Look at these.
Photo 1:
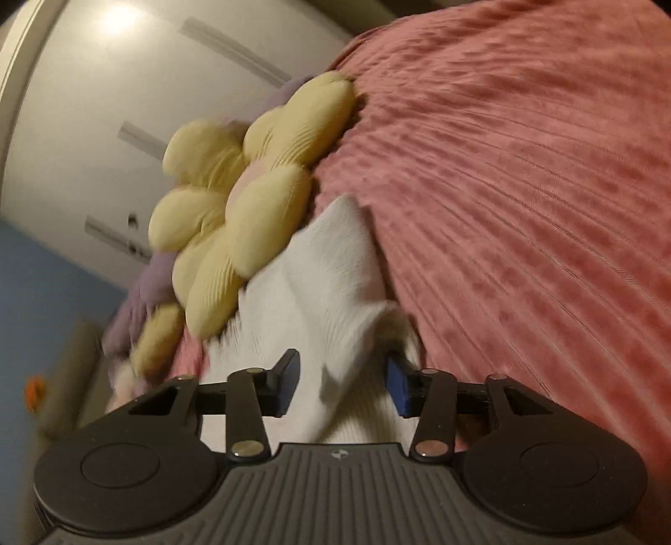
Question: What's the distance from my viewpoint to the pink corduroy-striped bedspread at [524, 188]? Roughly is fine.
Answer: 13 centimetres.

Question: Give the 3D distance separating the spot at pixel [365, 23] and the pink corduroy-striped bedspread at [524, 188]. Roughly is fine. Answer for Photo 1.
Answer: 401 centimetres.

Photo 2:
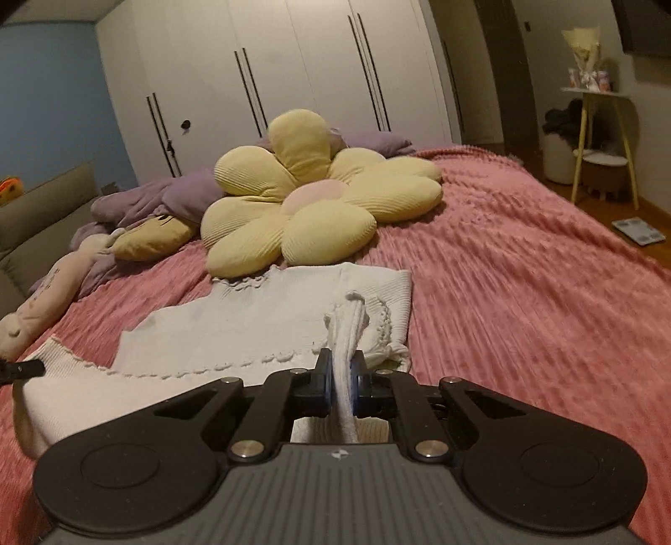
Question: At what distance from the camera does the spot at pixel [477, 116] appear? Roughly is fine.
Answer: 317 centimetres.

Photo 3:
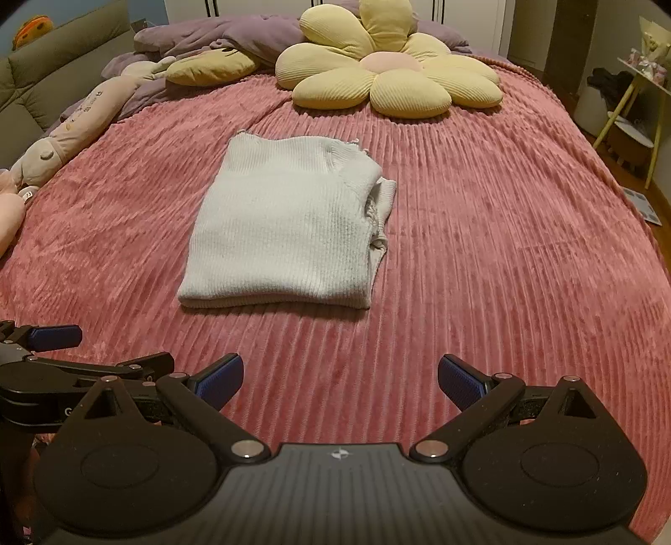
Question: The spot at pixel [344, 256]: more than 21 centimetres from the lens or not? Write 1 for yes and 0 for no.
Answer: 1

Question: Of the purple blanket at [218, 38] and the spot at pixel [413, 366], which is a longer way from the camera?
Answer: The purple blanket at [218, 38].

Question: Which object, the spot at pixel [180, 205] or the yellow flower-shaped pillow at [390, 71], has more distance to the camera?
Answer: The yellow flower-shaped pillow at [390, 71].

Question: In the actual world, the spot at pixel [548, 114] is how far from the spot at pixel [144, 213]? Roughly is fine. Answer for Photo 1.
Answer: 242 centimetres.

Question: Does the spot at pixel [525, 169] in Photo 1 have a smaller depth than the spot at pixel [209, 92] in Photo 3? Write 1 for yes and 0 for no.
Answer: 1

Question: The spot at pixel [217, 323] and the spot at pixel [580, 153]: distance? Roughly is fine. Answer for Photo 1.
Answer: 44 centimetres.

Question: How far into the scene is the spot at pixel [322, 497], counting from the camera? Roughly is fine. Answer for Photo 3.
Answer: 4 centimetres.

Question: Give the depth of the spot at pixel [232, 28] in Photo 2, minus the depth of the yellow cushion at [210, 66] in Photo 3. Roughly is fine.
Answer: 87 centimetres.

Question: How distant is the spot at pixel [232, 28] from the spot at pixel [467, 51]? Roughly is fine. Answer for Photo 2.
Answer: 273 centimetres.

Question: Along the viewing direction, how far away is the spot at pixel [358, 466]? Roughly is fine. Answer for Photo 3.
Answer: 5 centimetres.

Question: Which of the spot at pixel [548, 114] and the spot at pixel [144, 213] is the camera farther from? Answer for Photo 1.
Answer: The spot at pixel [144, 213].

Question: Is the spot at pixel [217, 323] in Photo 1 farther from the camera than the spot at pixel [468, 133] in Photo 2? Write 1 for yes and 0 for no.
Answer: 0

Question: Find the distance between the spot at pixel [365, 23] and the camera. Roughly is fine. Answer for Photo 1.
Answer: 274 centimetres.

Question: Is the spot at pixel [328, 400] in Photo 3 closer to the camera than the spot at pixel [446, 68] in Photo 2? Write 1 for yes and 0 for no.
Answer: 1

